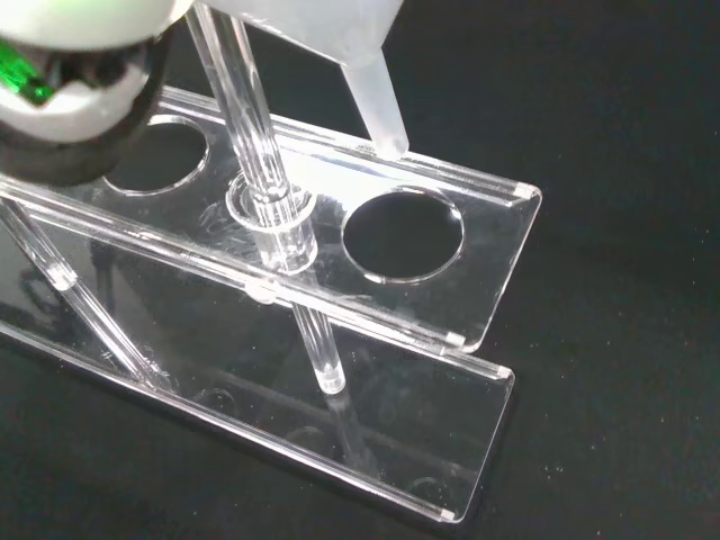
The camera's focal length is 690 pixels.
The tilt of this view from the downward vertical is 37 deg.
